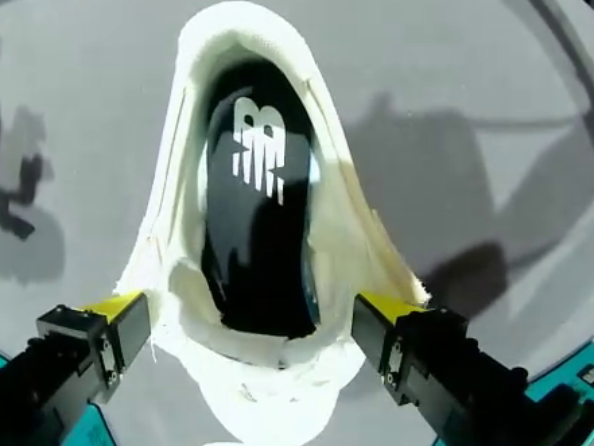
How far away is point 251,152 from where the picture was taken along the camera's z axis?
0.157 m

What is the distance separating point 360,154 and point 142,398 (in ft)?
0.993

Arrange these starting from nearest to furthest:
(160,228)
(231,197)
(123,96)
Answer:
(160,228) < (231,197) < (123,96)

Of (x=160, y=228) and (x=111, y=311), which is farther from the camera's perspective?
(x=160, y=228)

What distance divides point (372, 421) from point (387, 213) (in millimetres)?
208

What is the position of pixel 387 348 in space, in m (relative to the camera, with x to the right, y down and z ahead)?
(0.029, 0.040, 0.082)

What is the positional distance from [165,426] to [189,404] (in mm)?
56

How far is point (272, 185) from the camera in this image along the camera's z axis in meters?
0.160

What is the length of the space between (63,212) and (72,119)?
0.280 feet

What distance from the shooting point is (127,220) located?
0.197m

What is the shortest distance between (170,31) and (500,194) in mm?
318

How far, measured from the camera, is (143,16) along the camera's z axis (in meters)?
0.175

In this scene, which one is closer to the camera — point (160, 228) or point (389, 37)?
point (160, 228)

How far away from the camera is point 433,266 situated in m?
0.212

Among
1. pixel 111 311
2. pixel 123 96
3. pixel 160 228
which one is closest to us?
pixel 111 311

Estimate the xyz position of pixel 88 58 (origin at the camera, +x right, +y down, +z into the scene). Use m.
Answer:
(-0.189, -0.148, 0.176)

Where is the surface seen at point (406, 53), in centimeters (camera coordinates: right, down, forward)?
(9.4, -13.4, 19.1)

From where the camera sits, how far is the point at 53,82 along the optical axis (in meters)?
0.176

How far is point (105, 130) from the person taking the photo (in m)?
0.187

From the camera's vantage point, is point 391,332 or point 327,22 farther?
point 327,22

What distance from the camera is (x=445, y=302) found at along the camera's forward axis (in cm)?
21.7

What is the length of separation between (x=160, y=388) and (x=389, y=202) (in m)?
0.260

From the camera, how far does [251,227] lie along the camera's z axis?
165mm
